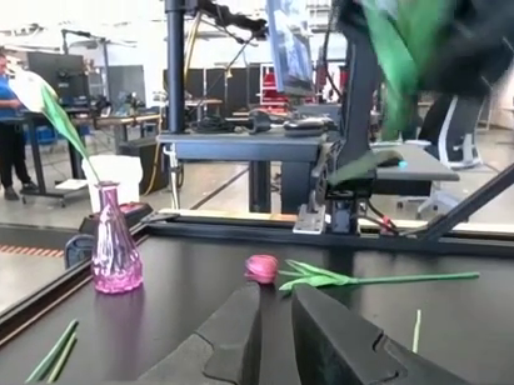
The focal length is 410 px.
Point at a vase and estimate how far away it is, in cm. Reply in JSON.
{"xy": [116, 264], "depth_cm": 53.5}
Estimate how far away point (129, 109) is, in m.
4.854
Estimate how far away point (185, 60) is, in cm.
112.8
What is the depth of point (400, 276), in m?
0.573
